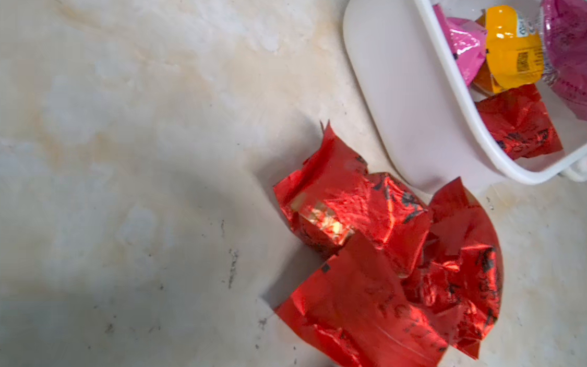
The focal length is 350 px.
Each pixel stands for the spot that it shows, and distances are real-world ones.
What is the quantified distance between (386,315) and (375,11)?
162 millimetres

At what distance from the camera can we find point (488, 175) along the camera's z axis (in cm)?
19.7

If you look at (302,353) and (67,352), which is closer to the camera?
(67,352)

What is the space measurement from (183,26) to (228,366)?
0.517 feet

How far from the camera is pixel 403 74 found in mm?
211

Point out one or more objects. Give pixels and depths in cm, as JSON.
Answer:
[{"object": "storage box", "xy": [385, 70], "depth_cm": 22.1}, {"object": "red packet", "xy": [515, 122], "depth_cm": 25.6}]

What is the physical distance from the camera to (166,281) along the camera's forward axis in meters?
0.141

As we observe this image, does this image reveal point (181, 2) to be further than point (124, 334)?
Yes

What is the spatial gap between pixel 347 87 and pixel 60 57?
0.541 ft

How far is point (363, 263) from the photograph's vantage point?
6.05 inches

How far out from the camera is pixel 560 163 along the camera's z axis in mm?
217

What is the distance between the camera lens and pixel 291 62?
0.717 feet

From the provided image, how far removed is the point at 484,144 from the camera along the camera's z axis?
0.182 m

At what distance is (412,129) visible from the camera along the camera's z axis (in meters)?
0.217

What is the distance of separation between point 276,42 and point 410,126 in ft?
0.308

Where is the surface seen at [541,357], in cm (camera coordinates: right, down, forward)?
(18.9, 12.6, 27.3)

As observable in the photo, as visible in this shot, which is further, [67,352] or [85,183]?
[85,183]

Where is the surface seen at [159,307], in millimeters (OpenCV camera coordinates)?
(-55, 47, 136)
